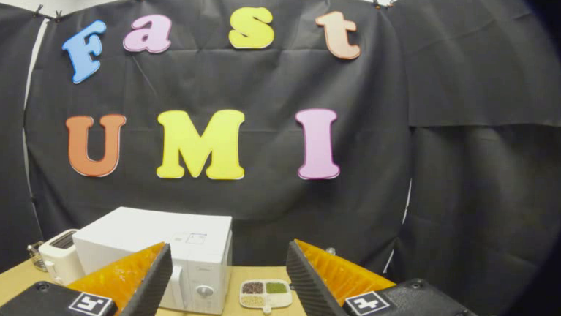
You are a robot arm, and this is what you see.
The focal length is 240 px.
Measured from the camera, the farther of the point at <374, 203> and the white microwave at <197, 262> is the point at <374, 203>.
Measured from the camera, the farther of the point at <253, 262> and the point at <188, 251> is the point at <253, 262>.
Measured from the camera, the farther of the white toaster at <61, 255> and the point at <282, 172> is the point at <282, 172>.
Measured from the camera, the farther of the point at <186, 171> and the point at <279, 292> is the point at <186, 171>.
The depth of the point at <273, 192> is 35.8 inches.
